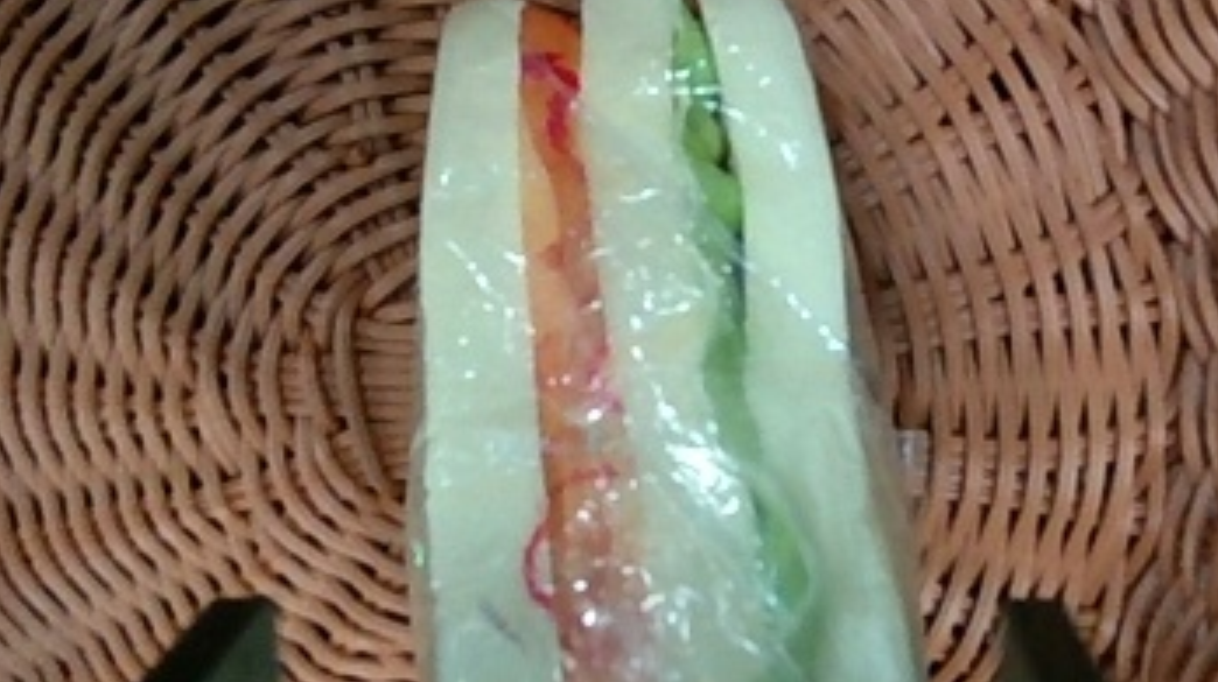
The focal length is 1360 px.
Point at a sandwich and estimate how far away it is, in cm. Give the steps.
Position in the image: (652, 533)
Edge pixels: (415, 507), (894, 486)
Apparent size = √((894 - 415)² + (507 - 486)²) = 479 px
Actual size ≈ 5.5 cm
Depth = focal length × actual size / apparent size = 1360 × 5.5 / 479 = 15.6 cm
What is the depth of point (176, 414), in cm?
22.2
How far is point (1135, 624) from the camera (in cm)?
21.4
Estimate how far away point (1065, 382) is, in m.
0.213
